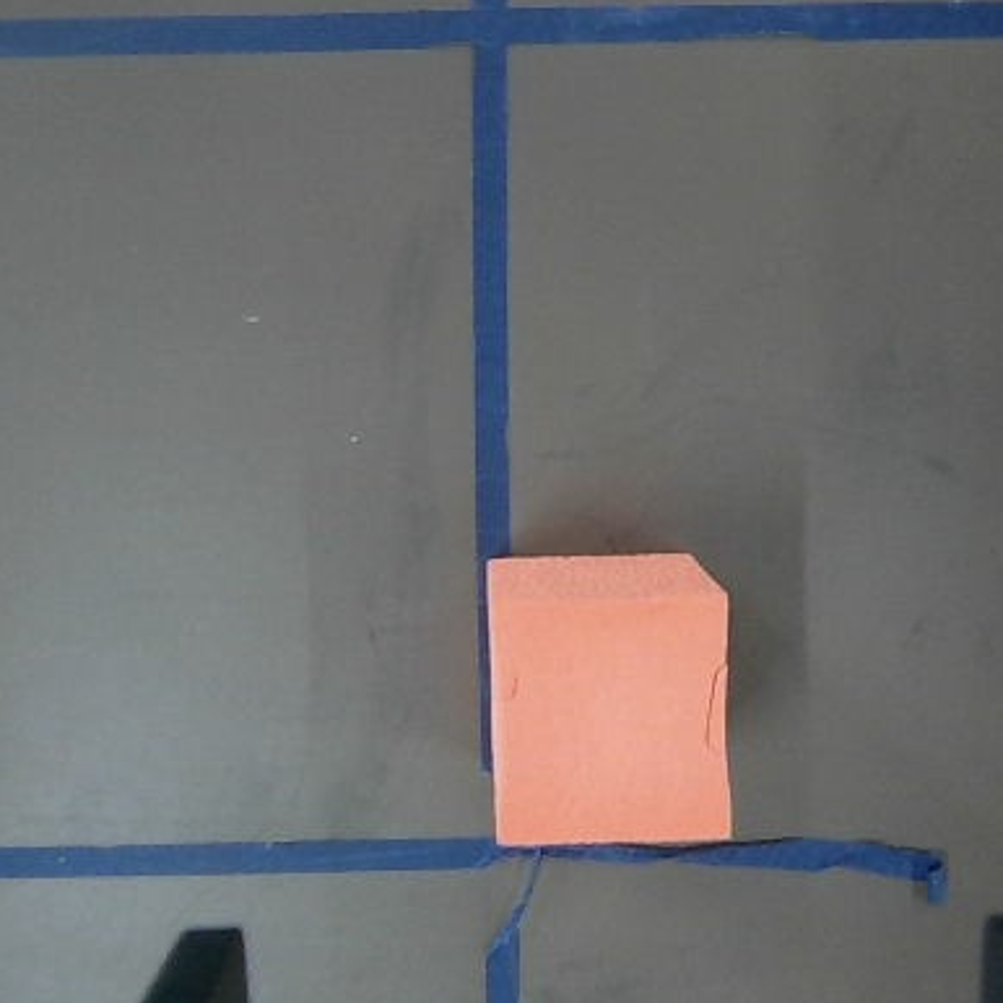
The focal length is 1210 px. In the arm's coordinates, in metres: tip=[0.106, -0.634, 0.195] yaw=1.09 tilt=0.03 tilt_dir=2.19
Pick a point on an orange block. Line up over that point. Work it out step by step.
Orange block: pixel (606, 643)
Where the gripper would land: (561, 706)
Offset right in the image ≈ 0.012 m
Offset up in the image ≈ 0.016 m
Image right, in the arm's axes = (cos(yaw), sin(yaw)) = (cos(1.09), sin(1.09)) = (0.462, 0.887)
Image up, in the arm's axes = (-sin(yaw), cos(yaw)) = (-0.887, 0.462)
Move = offset right × image right + offset up × image up = 0.012 × (0.462, 0.887) + 0.016 × (-0.887, 0.462) = (-0.009, 0.018) m
Target = tip + move = (0.106, -0.634) + (-0.009, 0.018) = (0.097, -0.616) m
Length of the move = √((-0.009)² + 0.018²) = 0.02012 m
Already lined up (within 0.02 m)? 0.02012 ≥ 0.02, so no
